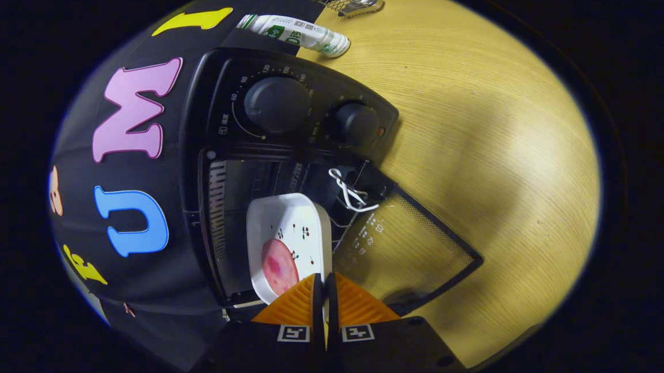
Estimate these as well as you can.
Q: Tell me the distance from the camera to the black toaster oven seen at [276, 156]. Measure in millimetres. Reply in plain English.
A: The black toaster oven seen at [276, 156] is at a depth of 123 mm.
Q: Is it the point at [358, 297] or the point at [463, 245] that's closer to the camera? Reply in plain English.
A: For the point at [358, 297] versus the point at [463, 245], closer to the camera is the point at [358, 297].
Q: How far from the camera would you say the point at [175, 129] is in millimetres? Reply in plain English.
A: The image puts the point at [175, 129] at a depth of 401 mm.
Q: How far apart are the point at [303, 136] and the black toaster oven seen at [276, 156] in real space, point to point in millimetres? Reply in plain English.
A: The estimated distance from the black toaster oven seen at [276, 156] to the point at [303, 136] is 24 mm.
